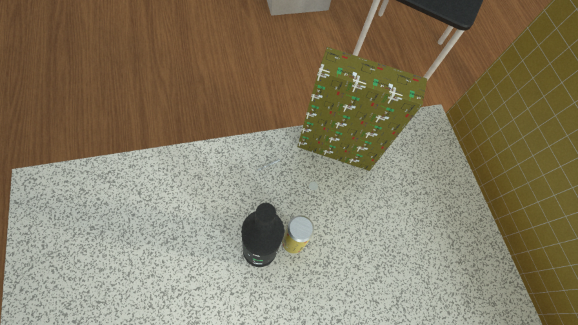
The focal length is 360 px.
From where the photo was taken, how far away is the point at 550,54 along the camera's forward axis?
2.434 ft

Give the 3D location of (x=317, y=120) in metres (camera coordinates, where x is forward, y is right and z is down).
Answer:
(0.778, 0.063, -0.091)

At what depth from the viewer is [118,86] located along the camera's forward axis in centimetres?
171.7

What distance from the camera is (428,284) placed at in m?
0.807

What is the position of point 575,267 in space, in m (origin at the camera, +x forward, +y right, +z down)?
(0.766, 0.616, 0.227)

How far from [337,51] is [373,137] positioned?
20.9cm

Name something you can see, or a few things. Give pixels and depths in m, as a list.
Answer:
- bottle (262, 235): 0.583 m
- box (358, 108): 0.696 m
- can (297, 234): 0.687 m

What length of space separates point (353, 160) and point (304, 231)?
27.1 cm

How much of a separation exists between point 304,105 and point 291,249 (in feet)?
3.678

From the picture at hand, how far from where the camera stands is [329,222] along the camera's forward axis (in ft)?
2.763

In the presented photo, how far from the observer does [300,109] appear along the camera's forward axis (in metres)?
1.768

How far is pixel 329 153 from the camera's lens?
0.888 metres

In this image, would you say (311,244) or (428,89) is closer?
(311,244)

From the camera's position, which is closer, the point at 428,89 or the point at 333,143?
the point at 333,143

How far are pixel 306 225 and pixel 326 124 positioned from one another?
0.227 metres

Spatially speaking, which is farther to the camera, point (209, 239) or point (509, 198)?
point (509, 198)

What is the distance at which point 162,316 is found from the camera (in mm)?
726

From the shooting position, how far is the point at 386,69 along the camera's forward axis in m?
0.654
